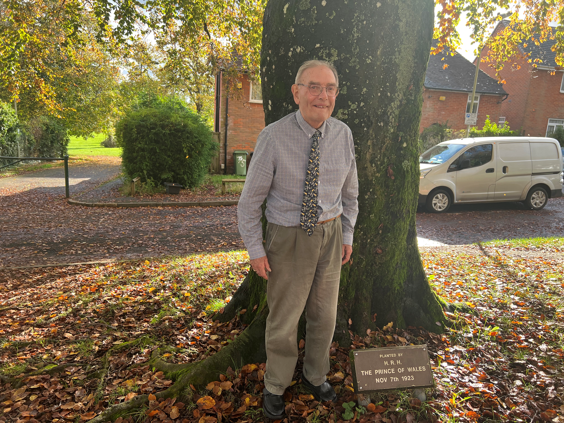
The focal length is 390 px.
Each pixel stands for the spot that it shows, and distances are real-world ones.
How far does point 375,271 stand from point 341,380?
0.93 metres

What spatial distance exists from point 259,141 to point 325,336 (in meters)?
1.39

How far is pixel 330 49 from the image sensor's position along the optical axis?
286cm

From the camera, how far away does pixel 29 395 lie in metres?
2.81

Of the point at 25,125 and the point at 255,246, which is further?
the point at 25,125

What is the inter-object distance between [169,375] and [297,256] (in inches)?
57.8

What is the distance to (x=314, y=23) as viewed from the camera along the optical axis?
112 inches

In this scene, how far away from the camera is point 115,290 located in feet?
15.6

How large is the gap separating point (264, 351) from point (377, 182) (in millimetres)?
1628

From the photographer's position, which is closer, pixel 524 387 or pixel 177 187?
pixel 524 387

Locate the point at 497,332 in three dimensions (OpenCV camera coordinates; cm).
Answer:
(192, 107, 343)

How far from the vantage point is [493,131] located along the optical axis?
871 inches

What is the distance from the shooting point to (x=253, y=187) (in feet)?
7.70

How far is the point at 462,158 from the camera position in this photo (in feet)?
35.5

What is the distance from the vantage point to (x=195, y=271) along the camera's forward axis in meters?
5.26

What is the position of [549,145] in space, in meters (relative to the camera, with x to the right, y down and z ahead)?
(7.96, -1.97, 11.48)

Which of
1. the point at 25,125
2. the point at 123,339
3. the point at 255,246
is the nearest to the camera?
the point at 255,246

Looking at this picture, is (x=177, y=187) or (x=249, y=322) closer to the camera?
(x=249, y=322)

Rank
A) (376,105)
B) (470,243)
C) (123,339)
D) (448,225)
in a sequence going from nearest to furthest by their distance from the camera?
(376,105), (123,339), (470,243), (448,225)

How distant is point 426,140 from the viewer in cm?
2155

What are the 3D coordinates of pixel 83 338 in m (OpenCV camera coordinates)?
(-1.84, 1.18, 3.57)

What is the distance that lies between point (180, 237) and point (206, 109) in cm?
3445

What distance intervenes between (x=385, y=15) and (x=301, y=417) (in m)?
2.92
